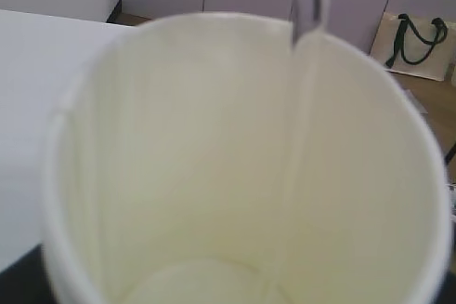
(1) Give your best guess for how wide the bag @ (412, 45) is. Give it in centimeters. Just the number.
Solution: 36
